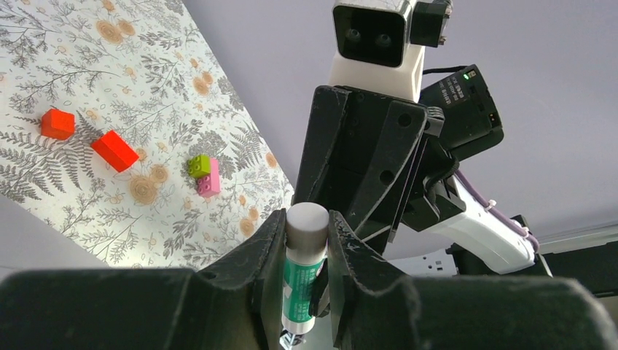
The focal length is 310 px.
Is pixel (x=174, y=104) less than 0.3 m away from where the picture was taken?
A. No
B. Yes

A

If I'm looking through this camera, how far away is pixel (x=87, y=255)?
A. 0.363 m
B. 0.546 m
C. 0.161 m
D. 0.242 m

A

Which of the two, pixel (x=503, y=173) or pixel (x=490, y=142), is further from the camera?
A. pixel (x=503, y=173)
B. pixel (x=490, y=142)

A

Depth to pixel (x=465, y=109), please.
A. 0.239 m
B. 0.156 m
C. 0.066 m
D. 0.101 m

A

